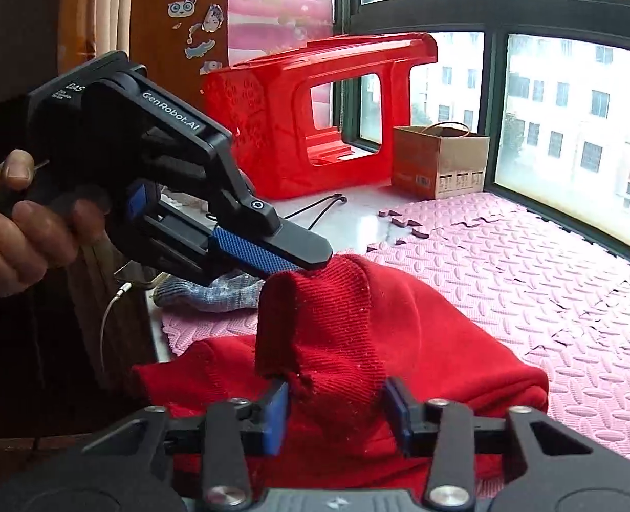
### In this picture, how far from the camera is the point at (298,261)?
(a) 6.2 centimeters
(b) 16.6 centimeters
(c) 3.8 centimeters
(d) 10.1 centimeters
b

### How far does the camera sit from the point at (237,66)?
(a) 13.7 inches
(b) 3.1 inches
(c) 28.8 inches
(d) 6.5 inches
c

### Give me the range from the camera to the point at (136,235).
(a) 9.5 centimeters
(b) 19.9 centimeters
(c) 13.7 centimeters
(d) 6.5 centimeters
b

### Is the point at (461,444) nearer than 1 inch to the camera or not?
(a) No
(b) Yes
a

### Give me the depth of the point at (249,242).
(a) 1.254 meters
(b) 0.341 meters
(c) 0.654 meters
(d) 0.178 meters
d

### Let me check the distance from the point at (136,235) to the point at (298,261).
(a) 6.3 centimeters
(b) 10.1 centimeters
b

